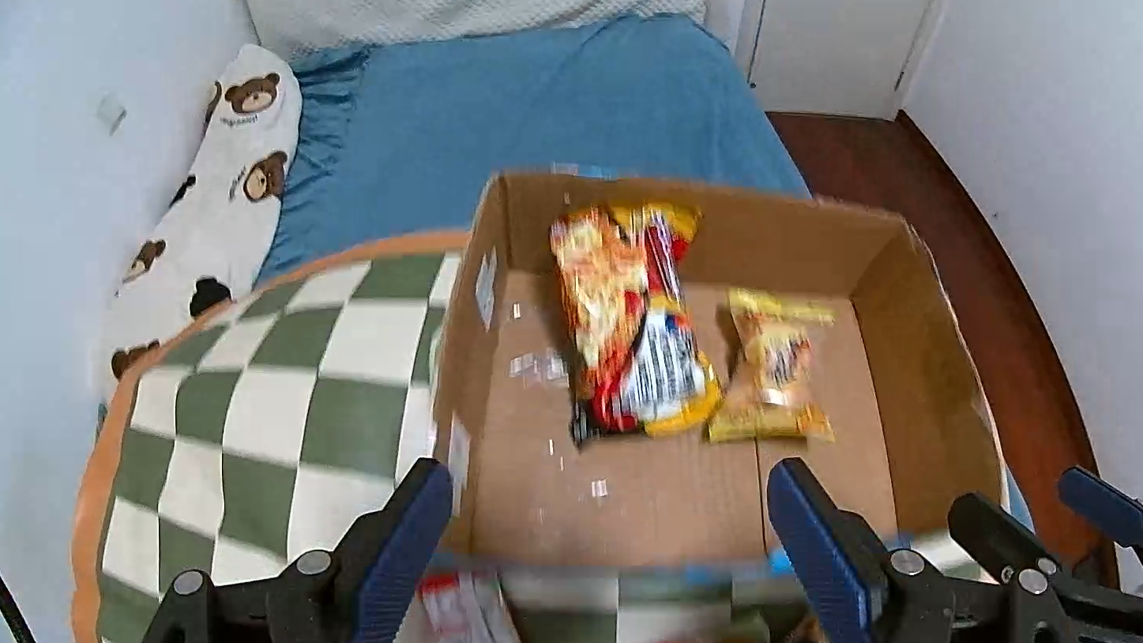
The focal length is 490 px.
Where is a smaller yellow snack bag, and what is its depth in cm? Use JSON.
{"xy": [775, 368], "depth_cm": 32.6}
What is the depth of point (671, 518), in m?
0.30
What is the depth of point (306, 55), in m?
1.17
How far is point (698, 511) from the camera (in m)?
0.31
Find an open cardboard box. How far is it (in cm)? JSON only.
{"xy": [913, 301], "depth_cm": 32.9}
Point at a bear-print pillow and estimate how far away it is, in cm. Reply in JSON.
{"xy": [224, 190], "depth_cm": 83.1}
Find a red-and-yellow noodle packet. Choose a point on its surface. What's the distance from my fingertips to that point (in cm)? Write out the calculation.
Where the fingertips would meet: at (602, 454), depth ≈ 13.1 cm
Red-and-yellow noodle packet: at (637, 325), depth ≈ 31.4 cm
Ahead = object depth − fingertip depth = 31.4 − 13.1 = 18.3 cm
Right of the fingertips ≈ 2.2 cm
Down from the fingertips ≈ -3.6 cm
Straight-line distance = √(ahead² + right² + down²) = √(18.3² + 2.2² + (-3.6)²) = 18.8 cm
